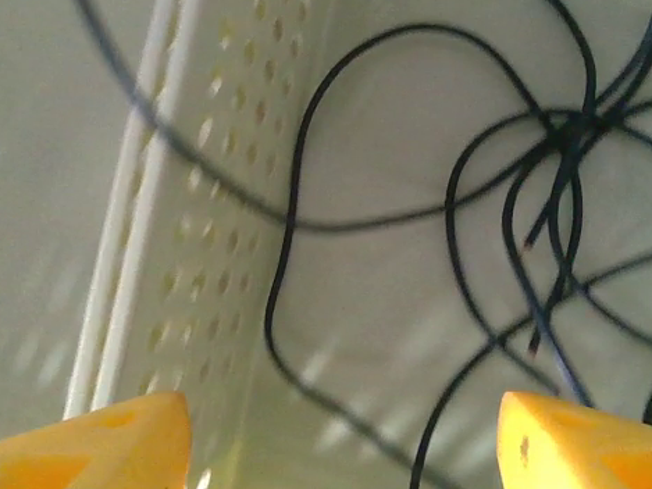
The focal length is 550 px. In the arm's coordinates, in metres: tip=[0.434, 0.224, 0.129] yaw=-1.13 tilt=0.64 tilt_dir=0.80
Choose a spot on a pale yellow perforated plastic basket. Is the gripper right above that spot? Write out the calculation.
Pale yellow perforated plastic basket: pixel (36, 268)
Spot straight below the gripper: (418, 351)
Gap right in the image: about -0.168 m
Gap up in the image: about 0.032 m
Image right, in the arm's axes = (cos(yaw), sin(yaw)) = (cos(-1.13), sin(-1.13)) = (0.427, -0.904)
Image up, in the arm's axes = (-sin(yaw), cos(yaw)) = (0.904, 0.427)
Move = gap right * image right + gap up * image up = -0.168 * (0.427, -0.904) + 0.032 * (0.904, 0.427) = (-0.043, 0.166) m
Target = tip + move = (0.434, 0.224) + (-0.043, 0.166) = (0.391, 0.390) m
Distance to move = sqrt((-0.043)^2 + 0.166^2) = 0.171 m
Lined up (within 0.02 m)? 0.171 >= 0.02, so no
